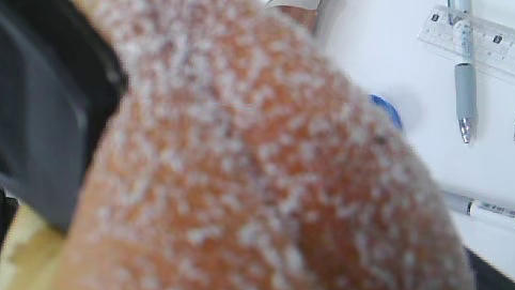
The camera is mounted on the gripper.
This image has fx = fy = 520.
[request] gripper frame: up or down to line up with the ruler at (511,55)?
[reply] down
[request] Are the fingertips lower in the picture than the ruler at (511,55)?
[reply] yes
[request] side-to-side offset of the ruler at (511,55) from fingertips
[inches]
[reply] right 7 in
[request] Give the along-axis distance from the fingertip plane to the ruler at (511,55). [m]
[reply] 0.24 m
